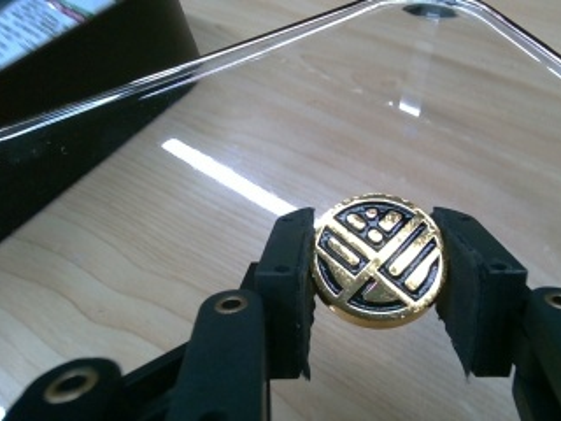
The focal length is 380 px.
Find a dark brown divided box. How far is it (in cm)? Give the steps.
Location: (134, 41)
Edge pixels: (17, 62), (97, 162)
Apparent size = sqrt((97 - 17)^2 + (162 - 62)^2) = 128 px
Actual size: about 5.8 cm
Depth = focal length * actual size / apparent size = 380 * 5.8 / 128 = 17.2 cm
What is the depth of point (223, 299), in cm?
6.9
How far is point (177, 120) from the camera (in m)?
0.22
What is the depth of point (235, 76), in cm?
24.0
